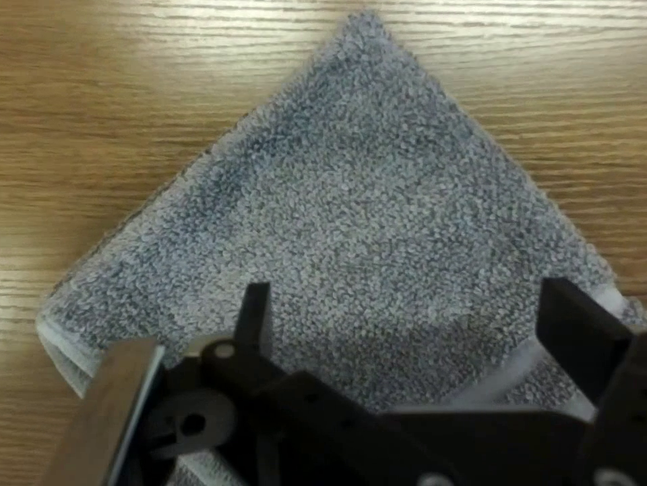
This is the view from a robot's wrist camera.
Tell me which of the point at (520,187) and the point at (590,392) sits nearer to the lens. The point at (590,392).
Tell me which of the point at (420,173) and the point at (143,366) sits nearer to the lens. The point at (143,366).
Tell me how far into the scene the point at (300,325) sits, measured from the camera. 20.1 centimetres.
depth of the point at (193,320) 20.0 centimetres.
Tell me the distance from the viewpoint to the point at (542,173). 20.1 centimetres.
